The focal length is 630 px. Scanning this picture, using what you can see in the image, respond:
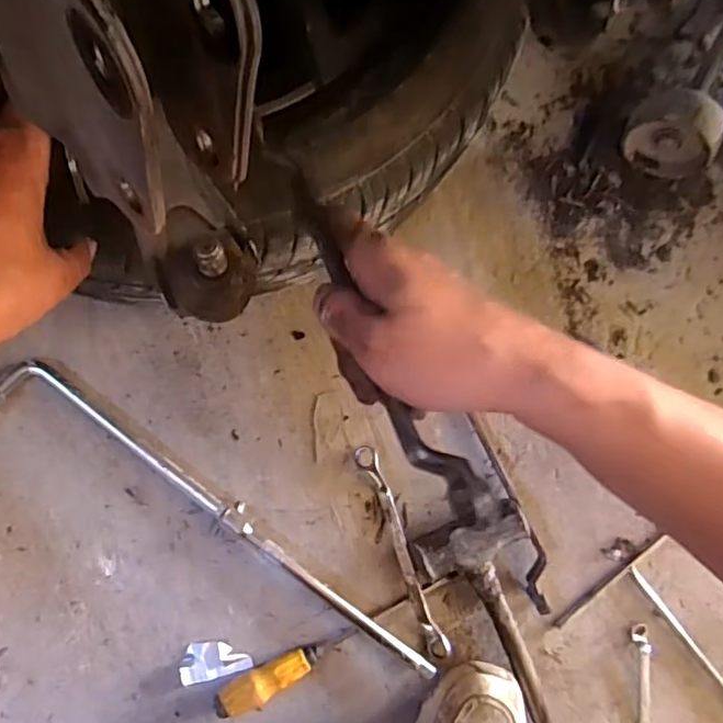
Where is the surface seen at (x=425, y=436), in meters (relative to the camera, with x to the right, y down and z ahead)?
(0.062, 0.078, 0.646)

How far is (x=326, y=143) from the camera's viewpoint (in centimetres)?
45.3

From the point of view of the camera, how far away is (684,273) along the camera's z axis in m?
0.72

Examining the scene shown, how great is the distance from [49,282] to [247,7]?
7.23 inches

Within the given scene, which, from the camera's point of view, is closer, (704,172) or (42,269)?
(42,269)

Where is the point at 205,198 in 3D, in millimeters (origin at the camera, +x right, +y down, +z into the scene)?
(-82, -83, 327)

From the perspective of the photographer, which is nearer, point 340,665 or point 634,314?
point 340,665

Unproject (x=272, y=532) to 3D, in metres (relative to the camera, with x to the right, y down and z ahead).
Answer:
(-0.087, 0.166, 0.585)

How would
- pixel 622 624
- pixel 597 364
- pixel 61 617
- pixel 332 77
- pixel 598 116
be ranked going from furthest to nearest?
pixel 598 116 → pixel 622 624 → pixel 61 617 → pixel 332 77 → pixel 597 364

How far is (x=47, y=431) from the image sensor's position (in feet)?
1.82

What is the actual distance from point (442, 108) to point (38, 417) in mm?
431

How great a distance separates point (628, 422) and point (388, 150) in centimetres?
27.8

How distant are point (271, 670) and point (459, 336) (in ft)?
1.37

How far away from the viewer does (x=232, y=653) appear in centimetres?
55.7

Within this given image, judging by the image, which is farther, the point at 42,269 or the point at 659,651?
the point at 659,651

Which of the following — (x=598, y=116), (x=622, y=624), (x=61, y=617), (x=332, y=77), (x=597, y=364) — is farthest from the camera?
(x=598, y=116)

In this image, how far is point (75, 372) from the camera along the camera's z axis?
0.56 meters

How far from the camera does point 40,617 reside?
53.0cm

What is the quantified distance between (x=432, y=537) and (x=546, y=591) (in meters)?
0.14

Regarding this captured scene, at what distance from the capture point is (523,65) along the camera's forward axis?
71.3 cm

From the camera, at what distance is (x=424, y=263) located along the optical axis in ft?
0.96

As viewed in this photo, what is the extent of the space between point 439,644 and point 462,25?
1.712ft

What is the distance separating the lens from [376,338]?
281 millimetres
